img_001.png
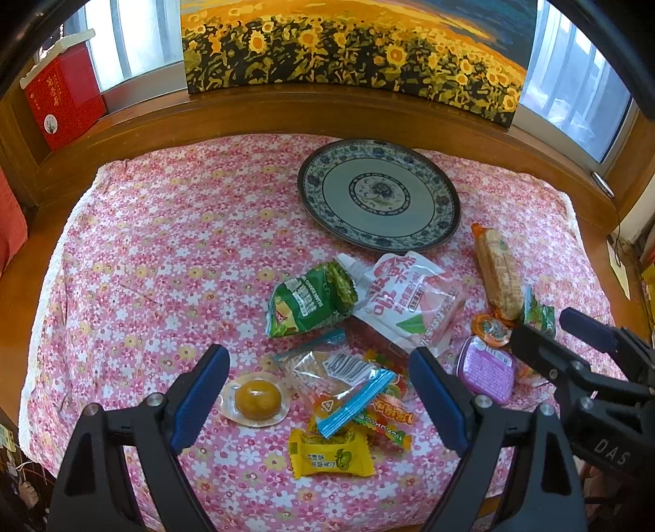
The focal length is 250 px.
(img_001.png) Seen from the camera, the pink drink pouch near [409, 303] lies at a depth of 15.4 cm.
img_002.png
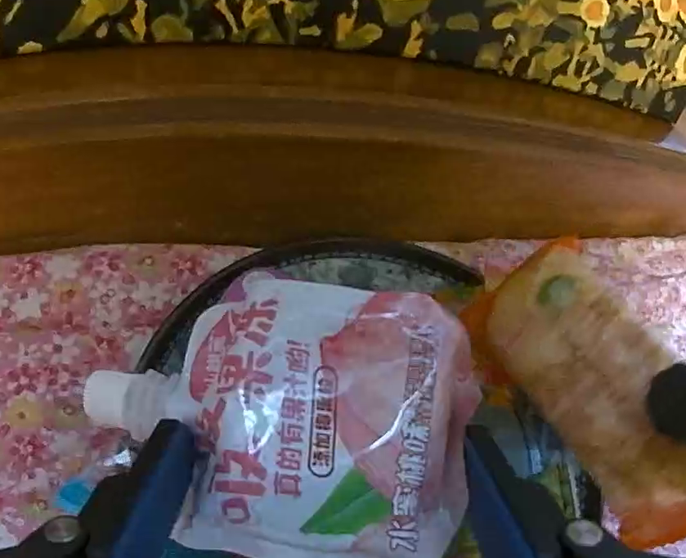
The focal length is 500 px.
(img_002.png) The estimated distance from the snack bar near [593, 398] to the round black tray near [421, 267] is 10.5 cm.
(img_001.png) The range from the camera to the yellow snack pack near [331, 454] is 11.2 cm.
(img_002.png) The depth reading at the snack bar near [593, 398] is 12.1 cm.
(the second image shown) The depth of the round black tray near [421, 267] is 21.2 cm.
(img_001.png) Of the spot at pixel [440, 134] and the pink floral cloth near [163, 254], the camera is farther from the spot at pixel [440, 134].
